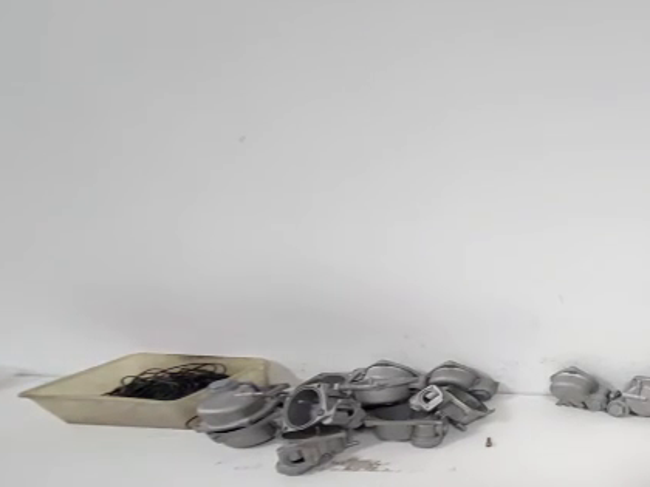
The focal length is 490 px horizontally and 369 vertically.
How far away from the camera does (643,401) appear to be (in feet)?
1.49

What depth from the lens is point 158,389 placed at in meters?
0.79

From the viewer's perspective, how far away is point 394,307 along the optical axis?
2.514 feet

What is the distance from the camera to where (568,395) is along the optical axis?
520 mm

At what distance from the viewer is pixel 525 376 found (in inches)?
23.16
